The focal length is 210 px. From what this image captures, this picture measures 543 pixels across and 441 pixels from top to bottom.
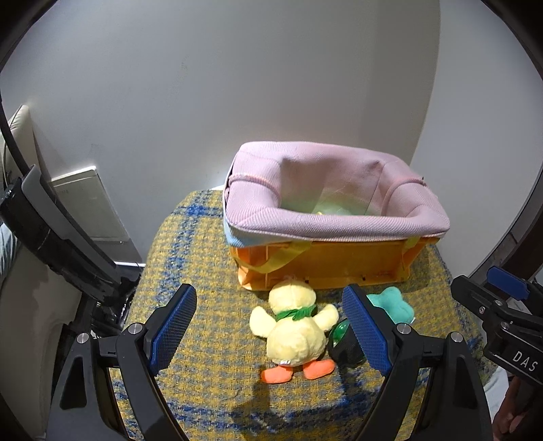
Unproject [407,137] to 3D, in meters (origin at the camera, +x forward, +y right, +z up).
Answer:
(0.391, 0.332, 0.217)

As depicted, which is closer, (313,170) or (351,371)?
(351,371)

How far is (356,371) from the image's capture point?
0.20m

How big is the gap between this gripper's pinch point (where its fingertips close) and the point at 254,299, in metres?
0.16

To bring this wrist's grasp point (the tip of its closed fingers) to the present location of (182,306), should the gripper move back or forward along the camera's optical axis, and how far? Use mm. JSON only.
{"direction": "back", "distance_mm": 41}

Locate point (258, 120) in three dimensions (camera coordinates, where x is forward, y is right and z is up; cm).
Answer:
(39.5, -2.6, 22.3)

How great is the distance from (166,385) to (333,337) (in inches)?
8.24

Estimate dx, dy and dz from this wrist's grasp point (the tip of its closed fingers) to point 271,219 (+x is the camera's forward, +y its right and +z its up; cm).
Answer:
(5.9, 0.1, 4.2)

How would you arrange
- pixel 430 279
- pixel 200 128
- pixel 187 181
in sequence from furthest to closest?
pixel 187 181
pixel 200 128
pixel 430 279

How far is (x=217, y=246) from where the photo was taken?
33.6 centimetres

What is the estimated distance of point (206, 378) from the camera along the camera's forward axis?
0.618 feet

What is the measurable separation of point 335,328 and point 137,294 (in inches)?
11.25

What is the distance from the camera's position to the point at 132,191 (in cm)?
46.7

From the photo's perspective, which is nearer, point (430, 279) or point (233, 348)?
point (233, 348)

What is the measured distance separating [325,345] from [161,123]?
49.9cm

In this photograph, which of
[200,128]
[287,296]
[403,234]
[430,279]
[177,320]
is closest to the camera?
[177,320]

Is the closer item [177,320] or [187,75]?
[177,320]

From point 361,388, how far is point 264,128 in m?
0.49

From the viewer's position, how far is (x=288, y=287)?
23.9 centimetres

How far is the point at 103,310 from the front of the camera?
0.49m

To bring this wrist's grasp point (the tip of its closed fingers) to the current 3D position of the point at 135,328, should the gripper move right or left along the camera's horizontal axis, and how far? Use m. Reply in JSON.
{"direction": "left", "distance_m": 0.055}

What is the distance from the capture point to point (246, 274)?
0.28m

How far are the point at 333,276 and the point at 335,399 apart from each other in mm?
174

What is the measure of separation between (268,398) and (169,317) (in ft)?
0.62

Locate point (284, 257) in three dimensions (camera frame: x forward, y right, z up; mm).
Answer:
(226, 15, -33)

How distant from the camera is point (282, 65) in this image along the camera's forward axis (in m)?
0.31

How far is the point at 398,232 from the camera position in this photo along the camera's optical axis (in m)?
0.19
